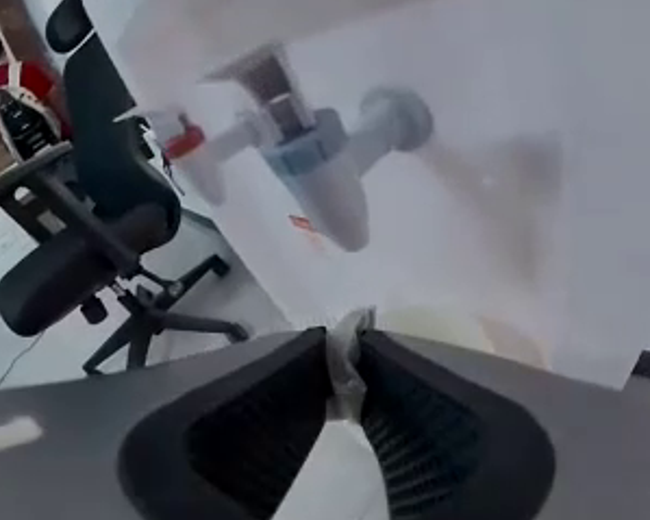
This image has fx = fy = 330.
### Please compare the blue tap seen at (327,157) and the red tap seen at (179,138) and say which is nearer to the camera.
blue tap

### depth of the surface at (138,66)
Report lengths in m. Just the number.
0.184

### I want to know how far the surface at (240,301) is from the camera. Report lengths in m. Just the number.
1.171

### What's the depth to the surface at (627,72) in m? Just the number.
0.055

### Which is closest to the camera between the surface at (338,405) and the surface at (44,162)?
surface at (338,405)

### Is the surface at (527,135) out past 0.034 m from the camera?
yes

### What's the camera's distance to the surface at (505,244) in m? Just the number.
0.123

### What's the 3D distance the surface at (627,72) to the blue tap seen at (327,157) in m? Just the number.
0.084

